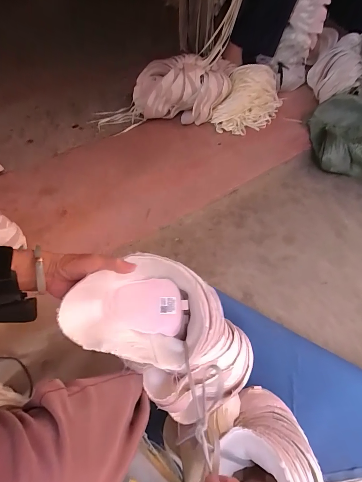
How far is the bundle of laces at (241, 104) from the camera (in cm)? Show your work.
Opposite edges: (212, 110), (278, 110)
Physical size ~ 27.2 cm
Size in pixels = 278 - 212 = 66 px
Focal length ~ 270 px
Depth = focal length * physical size / size in pixels = 270 * 27.2 / 66 = 111.3 cm
